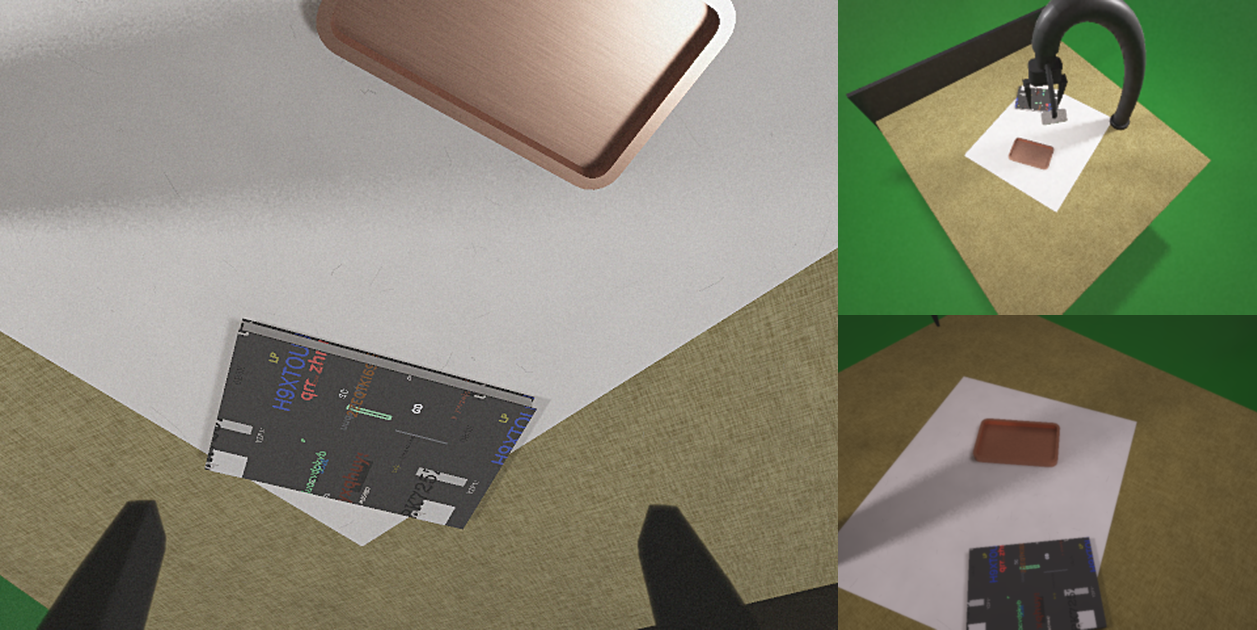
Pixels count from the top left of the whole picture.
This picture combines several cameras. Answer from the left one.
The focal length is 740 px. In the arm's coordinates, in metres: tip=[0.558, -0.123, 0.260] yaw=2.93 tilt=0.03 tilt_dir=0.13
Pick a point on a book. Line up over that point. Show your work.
Book: at (361, 426)
Spot straight below the gripper: (421, 39)
Error right in the image ≈ -0.036 m
Error up in the image ≈ -0.260 m
Image right, in the arm's axes = (cos(yaw), sin(yaw)) = (cos(2.93), sin(2.93)) = (-0.978, 0.210)
Image up, in the arm's axes = (-sin(yaw), cos(yaw)) = (-0.210, -0.978)
Move = error right × image right + error up × image up = -0.036 × (-0.978, 0.210) + (-0.260) × (-0.210, -0.978) = (0.090, 0.247) m
Target = tip + move = (0.558, -0.123) + (0.090, 0.247) = (0.648, 0.124) m
Length of the move = √(0.090² + 0.247²) = 0.263 m
Lined up before the move (within 0.02 m)? 0.263 ≥ 0.02, so no
